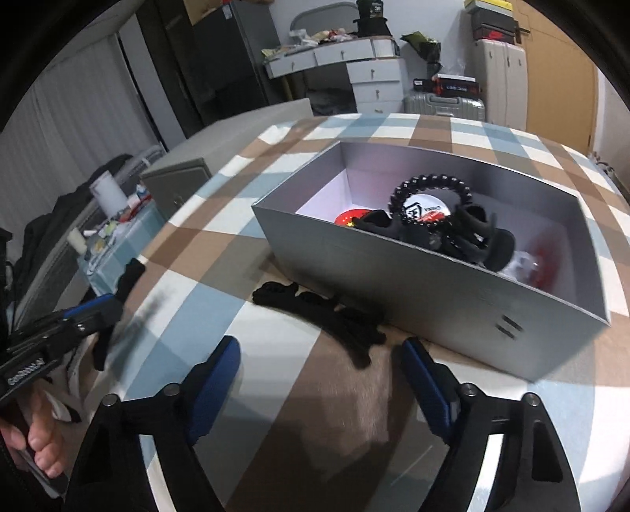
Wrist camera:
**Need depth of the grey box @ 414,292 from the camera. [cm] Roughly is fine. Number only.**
10

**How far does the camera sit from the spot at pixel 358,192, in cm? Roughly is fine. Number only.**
19

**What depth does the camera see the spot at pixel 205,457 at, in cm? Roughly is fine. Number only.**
10

